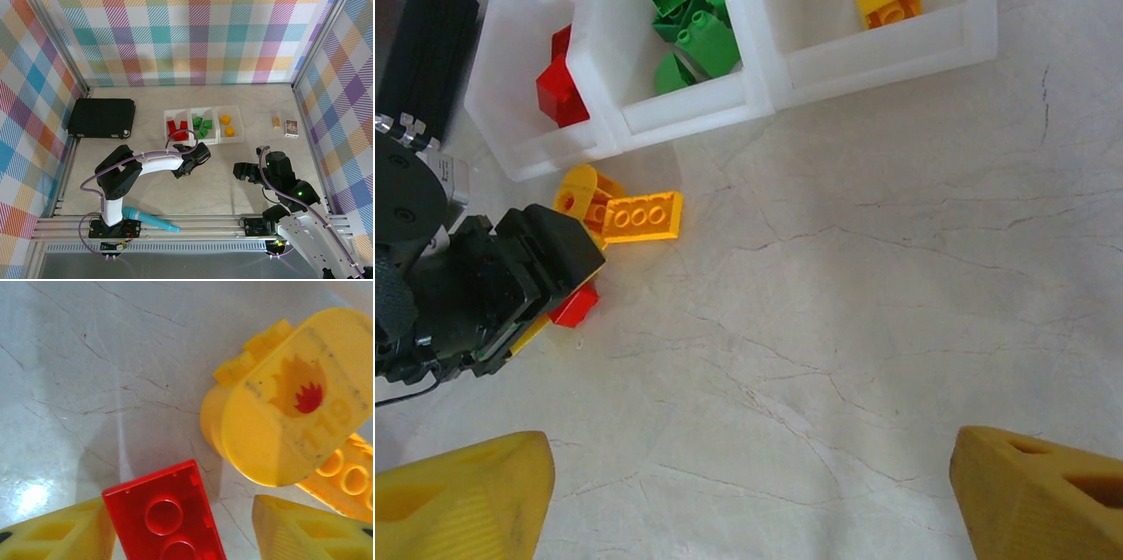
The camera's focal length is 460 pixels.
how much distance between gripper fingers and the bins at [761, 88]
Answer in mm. 234
